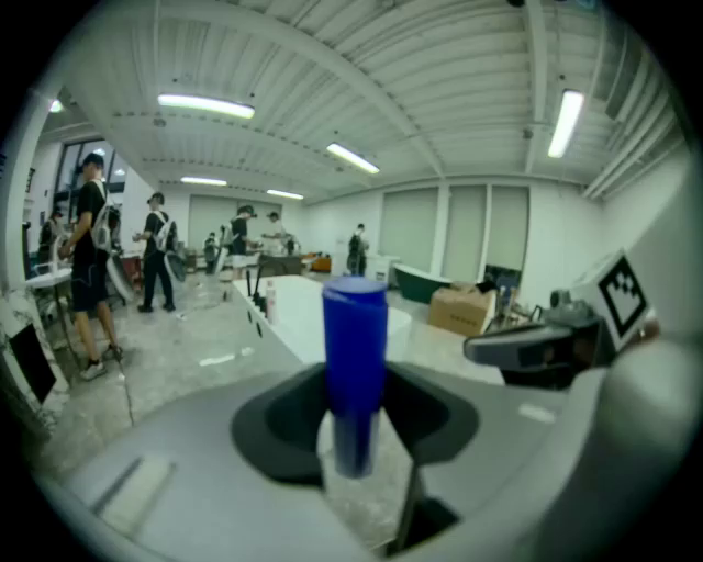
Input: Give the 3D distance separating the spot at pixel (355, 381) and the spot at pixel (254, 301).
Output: 3.6 ft
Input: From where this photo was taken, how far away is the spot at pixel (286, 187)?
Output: 14.6 ft
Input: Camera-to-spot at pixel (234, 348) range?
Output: 4.2 ft
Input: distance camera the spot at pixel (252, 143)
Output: 6.7 ft
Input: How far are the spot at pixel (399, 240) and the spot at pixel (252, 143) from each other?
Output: 12.4 ft
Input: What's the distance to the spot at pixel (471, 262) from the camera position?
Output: 9.8 ft
